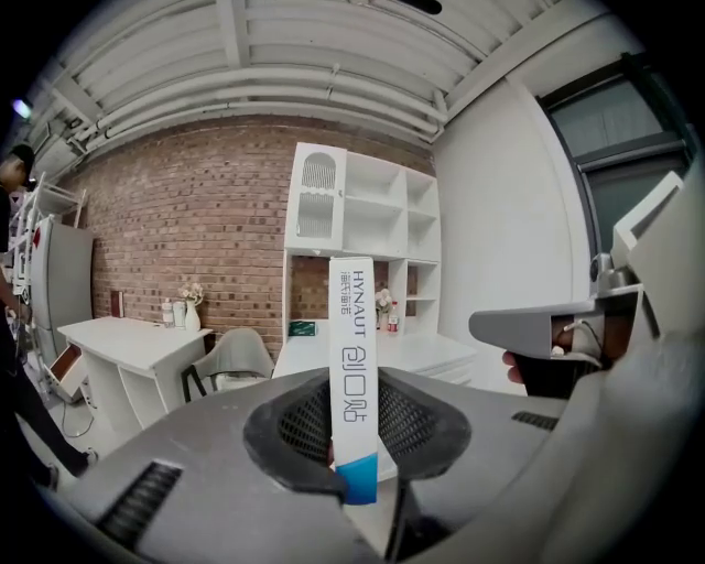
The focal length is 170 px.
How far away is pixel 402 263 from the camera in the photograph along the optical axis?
3.426ft

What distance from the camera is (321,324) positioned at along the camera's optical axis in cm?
110.1

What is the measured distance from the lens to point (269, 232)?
1.079 m

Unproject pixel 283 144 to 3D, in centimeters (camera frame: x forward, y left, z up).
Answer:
(107.6, 55.1, 110.2)

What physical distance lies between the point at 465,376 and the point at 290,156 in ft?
6.215

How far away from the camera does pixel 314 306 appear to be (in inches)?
46.04

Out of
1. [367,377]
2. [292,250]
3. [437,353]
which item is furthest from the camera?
[292,250]

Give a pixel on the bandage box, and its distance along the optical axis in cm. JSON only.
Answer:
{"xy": [356, 362], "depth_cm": 7.7}

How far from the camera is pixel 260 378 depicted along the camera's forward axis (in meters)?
1.027

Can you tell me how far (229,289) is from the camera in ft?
3.301

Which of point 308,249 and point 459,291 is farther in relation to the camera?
point 459,291

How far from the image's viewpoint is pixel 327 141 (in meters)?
1.173

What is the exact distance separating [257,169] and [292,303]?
3.500ft

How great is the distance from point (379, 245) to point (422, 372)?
35.52 inches

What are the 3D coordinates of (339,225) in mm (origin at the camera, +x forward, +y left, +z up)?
(882, 62, 299)

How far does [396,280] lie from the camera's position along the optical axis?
1.124 metres

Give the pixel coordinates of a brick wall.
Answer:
[186,221]

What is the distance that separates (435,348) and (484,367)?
2.057 ft

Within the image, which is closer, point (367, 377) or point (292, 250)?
point (367, 377)
